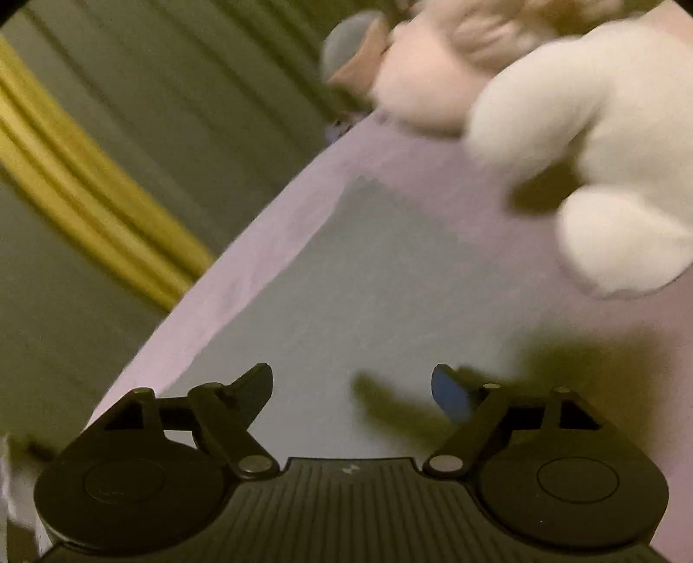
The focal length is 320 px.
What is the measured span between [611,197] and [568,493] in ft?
0.535

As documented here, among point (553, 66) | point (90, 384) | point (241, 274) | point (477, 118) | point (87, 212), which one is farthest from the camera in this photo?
point (90, 384)

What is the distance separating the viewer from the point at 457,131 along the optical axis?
0.307 m

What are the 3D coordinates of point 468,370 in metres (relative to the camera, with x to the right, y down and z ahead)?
(0.070, 0.044, 0.178)

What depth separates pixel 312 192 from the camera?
17.31 inches

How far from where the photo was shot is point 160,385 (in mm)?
392

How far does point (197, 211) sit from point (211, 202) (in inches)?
2.51

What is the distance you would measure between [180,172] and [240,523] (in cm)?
127.1

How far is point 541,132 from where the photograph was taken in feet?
0.420

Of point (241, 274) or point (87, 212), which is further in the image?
point (87, 212)

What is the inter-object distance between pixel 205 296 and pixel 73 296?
101.3 centimetres

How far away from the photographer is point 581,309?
0.155 m

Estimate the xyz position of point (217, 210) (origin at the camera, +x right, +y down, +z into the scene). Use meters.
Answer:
(-0.532, -0.342, 1.183)

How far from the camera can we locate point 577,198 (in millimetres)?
147

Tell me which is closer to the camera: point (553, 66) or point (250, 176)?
point (553, 66)

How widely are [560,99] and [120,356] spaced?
1.577 m

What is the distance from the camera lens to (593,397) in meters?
0.126

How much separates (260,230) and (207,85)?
0.916 metres

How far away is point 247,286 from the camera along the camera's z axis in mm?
387

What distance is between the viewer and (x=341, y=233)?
0.333 meters

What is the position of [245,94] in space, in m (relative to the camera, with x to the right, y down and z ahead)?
(-0.406, -0.780, 1.027)

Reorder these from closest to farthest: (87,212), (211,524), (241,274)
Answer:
(211,524)
(241,274)
(87,212)

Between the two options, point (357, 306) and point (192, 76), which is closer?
point (357, 306)
